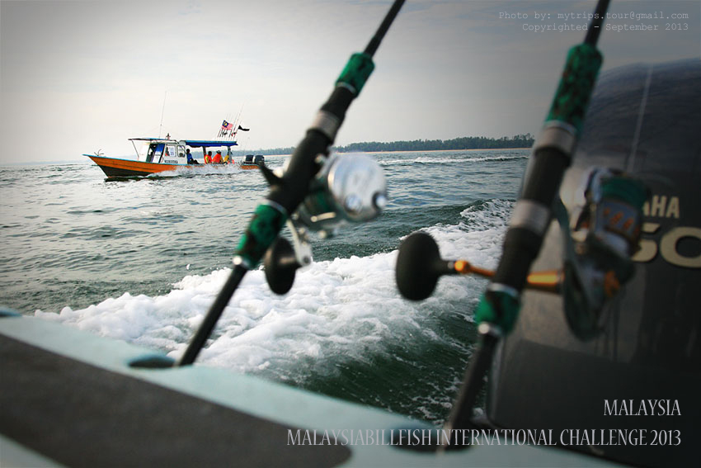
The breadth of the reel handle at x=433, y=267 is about 4.2 cm.
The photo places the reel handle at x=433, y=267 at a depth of 45.7 cm.
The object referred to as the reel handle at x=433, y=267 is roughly 12.1 cm long.
